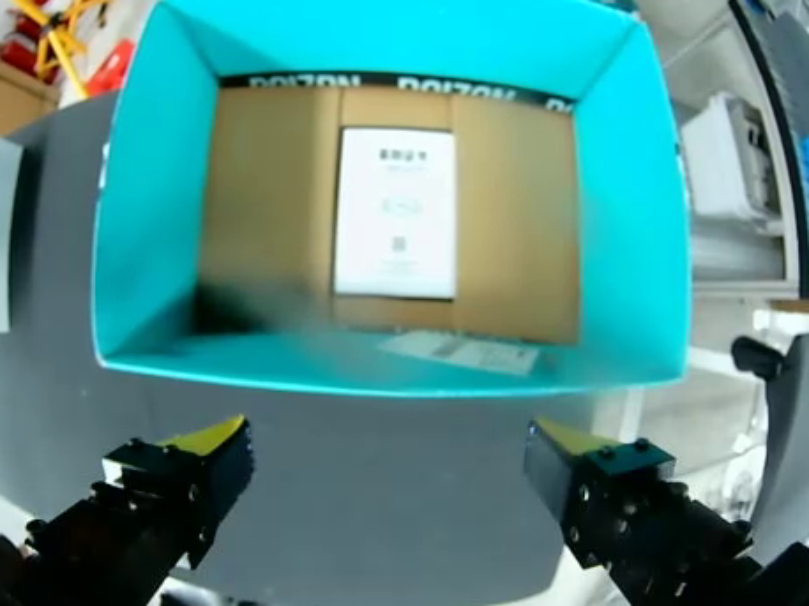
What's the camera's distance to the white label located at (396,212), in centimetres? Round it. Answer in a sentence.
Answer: The depth of the white label located at (396,212) is 35 cm.
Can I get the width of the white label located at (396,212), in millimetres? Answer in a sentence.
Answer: A grasp on the white label located at (396,212) requires a jaw opening of about 114 mm.
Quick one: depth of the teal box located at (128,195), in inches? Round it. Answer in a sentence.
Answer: From where the picture was taken, the teal box located at (128,195) is about 9 in away.
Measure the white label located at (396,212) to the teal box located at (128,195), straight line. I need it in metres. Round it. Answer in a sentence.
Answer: The actual distance between the white label located at (396,212) and the teal box located at (128,195) is close to 0.24 m.
